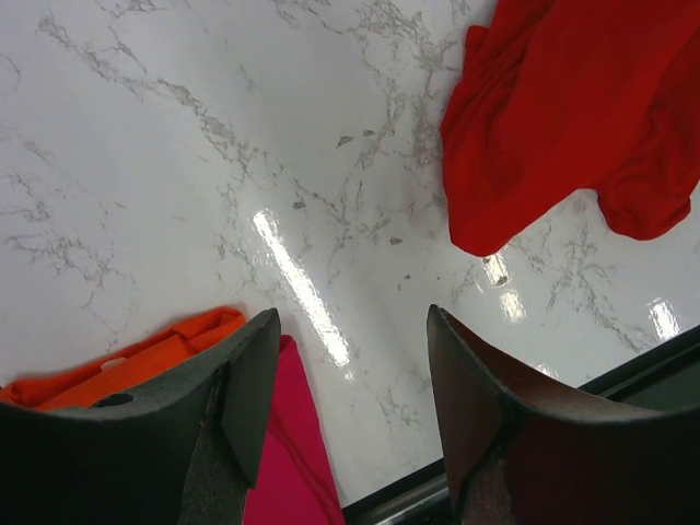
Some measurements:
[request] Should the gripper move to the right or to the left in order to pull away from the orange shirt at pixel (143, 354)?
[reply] right
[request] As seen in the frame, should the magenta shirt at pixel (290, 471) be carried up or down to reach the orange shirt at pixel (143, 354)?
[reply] up
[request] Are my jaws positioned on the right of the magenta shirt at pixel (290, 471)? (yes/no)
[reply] yes
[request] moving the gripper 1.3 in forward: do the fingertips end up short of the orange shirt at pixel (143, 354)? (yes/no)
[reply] yes
